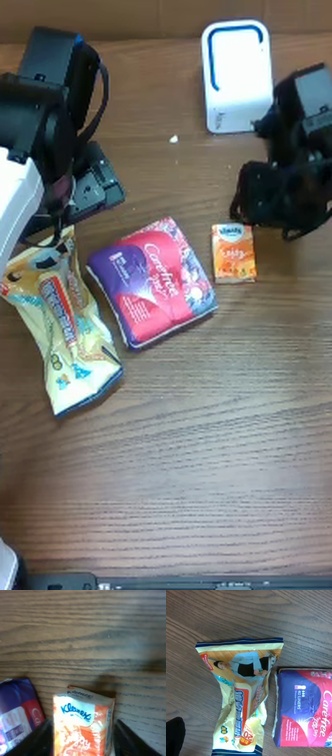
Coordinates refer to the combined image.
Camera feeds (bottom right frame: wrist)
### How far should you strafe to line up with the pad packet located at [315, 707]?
right 8.5 centimetres

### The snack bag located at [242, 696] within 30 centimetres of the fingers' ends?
yes

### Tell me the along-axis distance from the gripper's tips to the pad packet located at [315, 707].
11.4 centimetres

